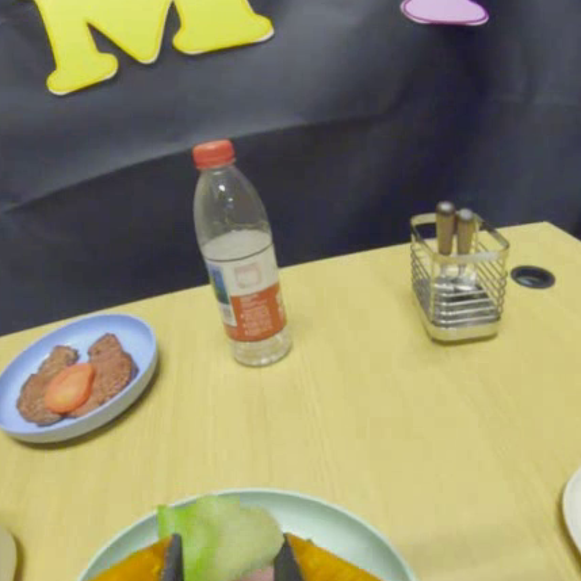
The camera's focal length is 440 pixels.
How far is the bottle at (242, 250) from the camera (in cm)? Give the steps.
Physical span ≈ 5.9 cm
Opposite edges: (205, 262), (272, 242)
Apparent span = √((272 − 205)² + (262 − 242)²) = 70 px
Distance from the camera = focal length × physical span / apparent span = 440 × 5.9 / 70 = 37.1 cm
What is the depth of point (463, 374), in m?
0.346
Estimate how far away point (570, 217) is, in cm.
63.4
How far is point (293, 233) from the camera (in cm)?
68.1
